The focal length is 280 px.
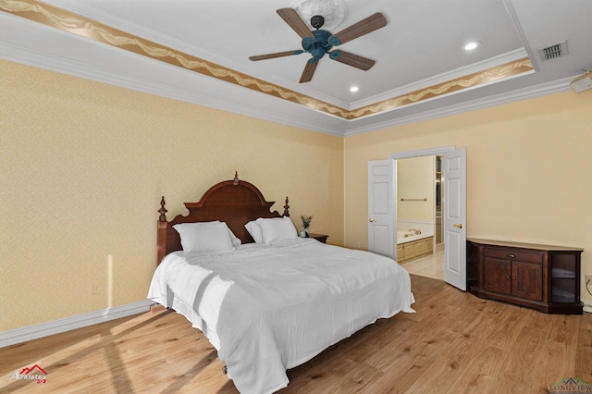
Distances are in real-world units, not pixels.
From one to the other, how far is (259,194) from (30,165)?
8.63 feet

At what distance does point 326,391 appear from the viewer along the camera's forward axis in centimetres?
196

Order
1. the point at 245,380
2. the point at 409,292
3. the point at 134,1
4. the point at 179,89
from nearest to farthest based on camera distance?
1. the point at 245,380
2. the point at 134,1
3. the point at 409,292
4. the point at 179,89

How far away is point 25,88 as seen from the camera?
2.73 m

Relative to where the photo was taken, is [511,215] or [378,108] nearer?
[511,215]

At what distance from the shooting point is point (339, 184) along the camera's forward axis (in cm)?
592

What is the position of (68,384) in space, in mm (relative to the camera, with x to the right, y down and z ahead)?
(-1638, 1351, 2027)

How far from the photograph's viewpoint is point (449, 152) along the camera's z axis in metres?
4.42

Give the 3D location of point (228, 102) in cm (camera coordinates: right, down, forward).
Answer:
(-99, -140, 416)

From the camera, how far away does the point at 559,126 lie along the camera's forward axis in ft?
11.6

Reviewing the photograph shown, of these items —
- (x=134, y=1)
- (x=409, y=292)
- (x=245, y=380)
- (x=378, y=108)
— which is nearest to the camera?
(x=245, y=380)

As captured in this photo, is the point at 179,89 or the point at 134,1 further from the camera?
the point at 179,89

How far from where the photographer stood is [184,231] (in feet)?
11.3

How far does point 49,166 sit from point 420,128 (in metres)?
5.09

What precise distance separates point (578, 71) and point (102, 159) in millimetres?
5553

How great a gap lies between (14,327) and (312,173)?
4.36m

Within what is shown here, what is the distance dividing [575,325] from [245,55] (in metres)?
4.73

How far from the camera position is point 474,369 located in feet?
7.25

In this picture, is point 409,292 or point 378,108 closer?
point 409,292

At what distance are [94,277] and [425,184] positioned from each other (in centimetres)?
701

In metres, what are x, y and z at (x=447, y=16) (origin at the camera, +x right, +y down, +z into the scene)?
(1.42, -1.70, 2.64)

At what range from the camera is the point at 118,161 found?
10.6 ft

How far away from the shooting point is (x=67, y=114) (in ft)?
9.64
